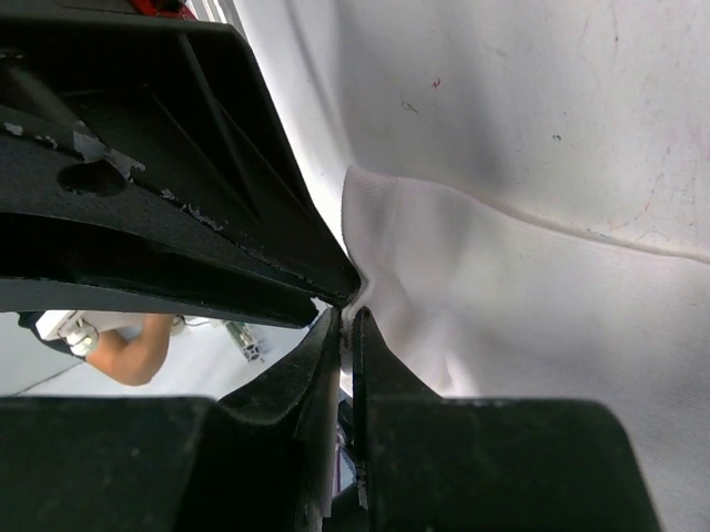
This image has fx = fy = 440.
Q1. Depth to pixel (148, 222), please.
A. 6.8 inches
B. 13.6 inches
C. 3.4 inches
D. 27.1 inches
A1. C

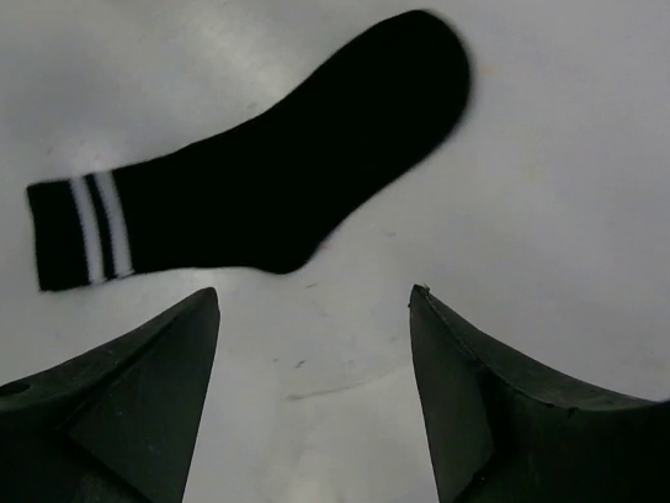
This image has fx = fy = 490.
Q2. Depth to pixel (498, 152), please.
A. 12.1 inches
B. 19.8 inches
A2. A

